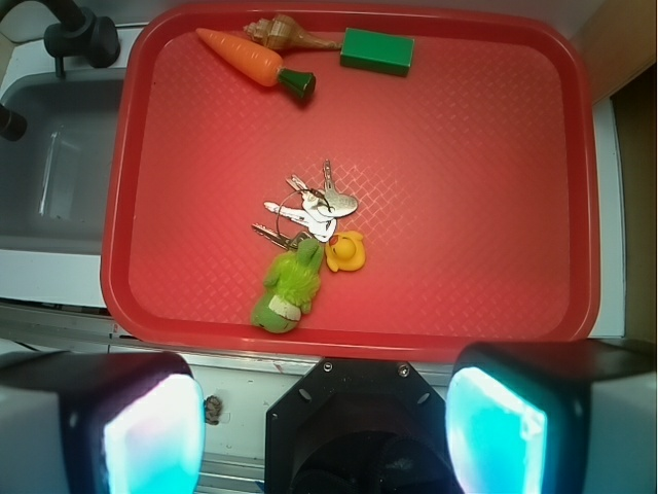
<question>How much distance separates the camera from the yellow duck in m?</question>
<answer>0.283 metres</answer>
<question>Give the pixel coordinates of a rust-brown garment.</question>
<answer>I'd need a view that shows the rust-brown garment, and this one doesn't.</answer>
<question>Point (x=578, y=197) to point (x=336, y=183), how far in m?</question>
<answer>0.212 metres</answer>
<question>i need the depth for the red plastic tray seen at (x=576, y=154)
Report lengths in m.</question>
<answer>0.284 metres</answer>
